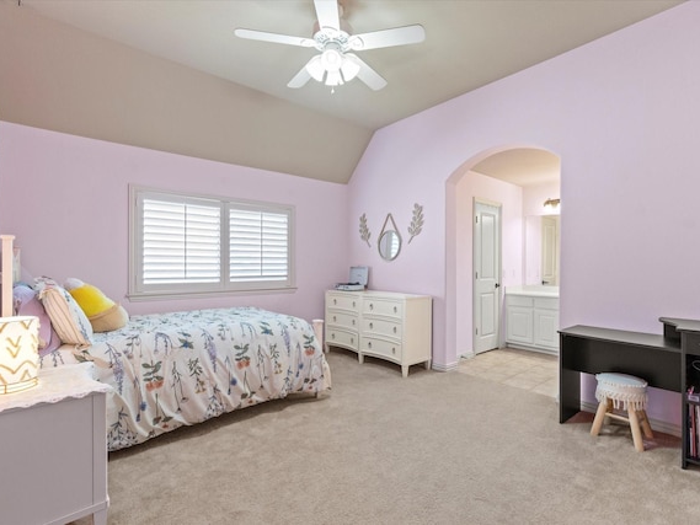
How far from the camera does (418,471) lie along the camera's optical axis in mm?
2214

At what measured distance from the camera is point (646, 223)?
271cm

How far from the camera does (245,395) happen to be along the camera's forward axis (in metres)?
3.02

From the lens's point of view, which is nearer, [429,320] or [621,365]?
[621,365]

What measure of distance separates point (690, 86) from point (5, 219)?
5398 mm

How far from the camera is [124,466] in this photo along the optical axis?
2.37 m

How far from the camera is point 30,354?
1714mm

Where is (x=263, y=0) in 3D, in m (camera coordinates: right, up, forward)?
(-0.58, 1.78, 2.57)

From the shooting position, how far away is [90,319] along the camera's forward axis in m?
2.76

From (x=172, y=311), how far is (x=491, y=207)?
14.4ft

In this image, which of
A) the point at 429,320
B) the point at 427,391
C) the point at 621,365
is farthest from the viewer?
the point at 429,320

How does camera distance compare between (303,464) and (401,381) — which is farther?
(401,381)

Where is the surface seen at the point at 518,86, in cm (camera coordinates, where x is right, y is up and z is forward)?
(162, 169, 351)

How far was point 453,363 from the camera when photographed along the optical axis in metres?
4.33

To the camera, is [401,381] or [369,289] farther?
[369,289]

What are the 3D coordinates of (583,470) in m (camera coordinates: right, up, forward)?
(1.40, -1.25, 2.17)

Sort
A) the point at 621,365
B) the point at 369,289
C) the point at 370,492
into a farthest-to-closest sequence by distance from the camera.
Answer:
1. the point at 369,289
2. the point at 621,365
3. the point at 370,492

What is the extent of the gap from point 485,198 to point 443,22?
2.94 m

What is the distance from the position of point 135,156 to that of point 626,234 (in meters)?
4.55

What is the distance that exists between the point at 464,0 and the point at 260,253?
343cm

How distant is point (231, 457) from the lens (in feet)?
7.97

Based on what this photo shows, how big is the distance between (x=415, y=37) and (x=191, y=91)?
241 centimetres

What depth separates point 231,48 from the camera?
319 cm
